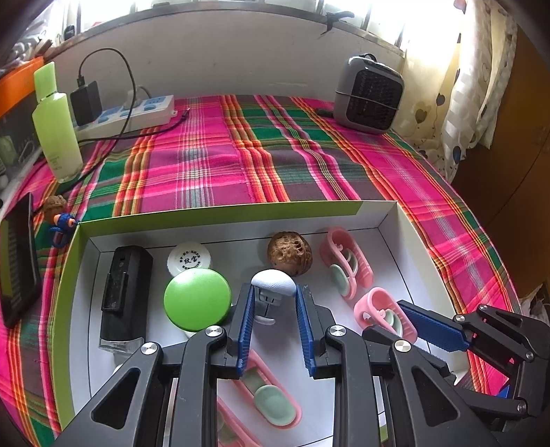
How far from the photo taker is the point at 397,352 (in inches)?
2.32

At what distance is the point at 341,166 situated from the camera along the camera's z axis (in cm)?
23.4

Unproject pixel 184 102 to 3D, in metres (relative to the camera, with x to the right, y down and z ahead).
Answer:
(-0.166, -0.227, 0.327)

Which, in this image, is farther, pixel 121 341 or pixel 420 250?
pixel 420 250

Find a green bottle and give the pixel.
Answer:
(56, 126)

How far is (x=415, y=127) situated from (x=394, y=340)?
0.669m

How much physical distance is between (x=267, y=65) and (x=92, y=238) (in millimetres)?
482

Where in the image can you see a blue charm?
(56, 210)

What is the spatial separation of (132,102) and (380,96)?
379 mm

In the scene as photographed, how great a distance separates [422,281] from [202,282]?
0.151m

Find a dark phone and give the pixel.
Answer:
(18, 266)

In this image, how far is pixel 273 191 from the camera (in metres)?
0.193

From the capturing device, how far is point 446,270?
162 mm

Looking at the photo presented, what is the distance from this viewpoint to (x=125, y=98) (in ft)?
1.092

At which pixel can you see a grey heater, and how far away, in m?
(368, 95), 0.280 m

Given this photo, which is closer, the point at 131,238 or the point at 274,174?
the point at 131,238

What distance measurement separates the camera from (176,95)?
38.2 centimetres

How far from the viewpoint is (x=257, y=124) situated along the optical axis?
0.284 metres

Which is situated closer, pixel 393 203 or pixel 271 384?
pixel 271 384

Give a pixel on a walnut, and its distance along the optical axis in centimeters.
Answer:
[290,252], 12.4 centimeters

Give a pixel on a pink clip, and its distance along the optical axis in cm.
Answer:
(379, 312), 10.5 cm

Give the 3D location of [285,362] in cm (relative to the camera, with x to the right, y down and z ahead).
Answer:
(0.6, 7.9, 10.4)

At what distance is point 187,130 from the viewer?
9.95 inches
